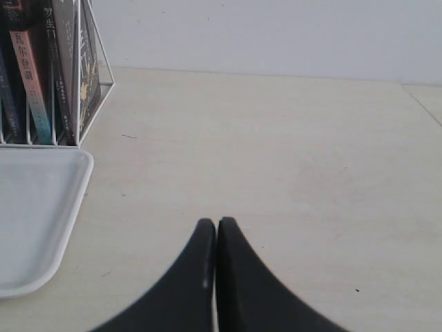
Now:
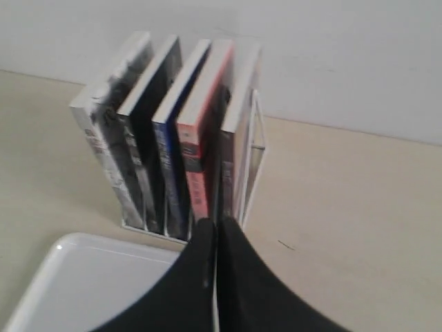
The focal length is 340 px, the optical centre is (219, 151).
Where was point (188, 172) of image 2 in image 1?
[11, 32]
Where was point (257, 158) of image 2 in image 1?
[105, 91]
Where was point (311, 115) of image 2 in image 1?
[154, 59]
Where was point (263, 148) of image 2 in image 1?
[111, 84]
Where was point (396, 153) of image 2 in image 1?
[224, 82]
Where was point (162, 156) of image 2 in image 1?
out of view
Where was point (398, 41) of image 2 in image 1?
out of view
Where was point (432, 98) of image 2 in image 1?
[241, 32]
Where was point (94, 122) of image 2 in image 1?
out of view
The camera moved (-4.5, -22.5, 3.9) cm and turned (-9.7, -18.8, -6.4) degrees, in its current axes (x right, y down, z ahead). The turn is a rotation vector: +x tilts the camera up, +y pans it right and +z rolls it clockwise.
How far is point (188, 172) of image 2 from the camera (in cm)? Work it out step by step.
Same point in image 1: (11, 32)
Lens distortion: small
Corrected for the turn = (11, 32) rotated by (9.7, 18.8, 6.4) degrees = (149, -33)
Shift in y = -33 − 172 = -205 px
Pixels from centre = -33 − 151 = -184 px
Depth = (focal length × move down − pixels from centre × move ahead) / shift = (340 × (-22.5) − (-184) × 3.9) / (-205) = (-7650 − (-717.6)) / (-205) = -6932.4 / (-205) = 33.8 cm
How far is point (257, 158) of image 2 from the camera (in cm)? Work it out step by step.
Same point in image 1: (105, 91)
Lens distortion: small
Corrected for the turn = (105, 91) rotated by (9.7, 18.8, 6.4) degrees = (229, 27)
Shift in y = 27 − 158 = -131 px
Pixels from centre = 27 − 151 = -124 px
Depth = (focal length × move down − pixels from centre × move ahead) / shift = (340 × (-22.5) − (-124) × 3.9) / (-131) = (-7650 − (-483.6)) / (-131) = -7166.4 / (-131) = 54.7 cm
